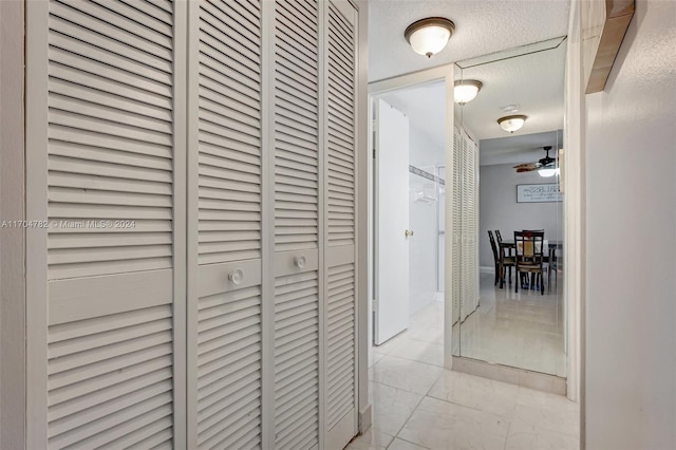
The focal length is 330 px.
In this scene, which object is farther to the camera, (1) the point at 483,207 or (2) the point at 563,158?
(1) the point at 483,207

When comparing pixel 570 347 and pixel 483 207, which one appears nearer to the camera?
pixel 570 347

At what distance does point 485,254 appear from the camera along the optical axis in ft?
9.30

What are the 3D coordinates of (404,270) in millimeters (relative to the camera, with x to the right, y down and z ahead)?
(716, 498, 3604)

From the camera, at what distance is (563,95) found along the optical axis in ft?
8.15

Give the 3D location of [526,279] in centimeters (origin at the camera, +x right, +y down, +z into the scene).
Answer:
(161, 46, 283)

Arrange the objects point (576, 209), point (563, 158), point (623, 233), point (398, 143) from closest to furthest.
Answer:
point (623, 233), point (576, 209), point (563, 158), point (398, 143)

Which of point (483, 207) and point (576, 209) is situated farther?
point (483, 207)

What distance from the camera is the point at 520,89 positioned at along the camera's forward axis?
107 inches

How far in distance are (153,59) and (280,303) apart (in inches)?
33.8

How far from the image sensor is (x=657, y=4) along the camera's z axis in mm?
412

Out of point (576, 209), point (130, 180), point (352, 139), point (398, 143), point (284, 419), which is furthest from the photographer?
point (398, 143)

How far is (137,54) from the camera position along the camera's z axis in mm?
786

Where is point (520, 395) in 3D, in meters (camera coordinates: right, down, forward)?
(1.26, 1.18, 2.29)

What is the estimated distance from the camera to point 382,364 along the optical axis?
2764 mm

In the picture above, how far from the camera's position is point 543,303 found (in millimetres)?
2680

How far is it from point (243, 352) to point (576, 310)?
6.39 ft

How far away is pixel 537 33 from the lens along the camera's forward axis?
2.21 metres

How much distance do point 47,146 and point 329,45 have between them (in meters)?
1.21

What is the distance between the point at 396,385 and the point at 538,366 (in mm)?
1073

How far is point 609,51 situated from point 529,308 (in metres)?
2.59

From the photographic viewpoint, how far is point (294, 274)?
51.7 inches

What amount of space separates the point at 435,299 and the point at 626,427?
13.4ft
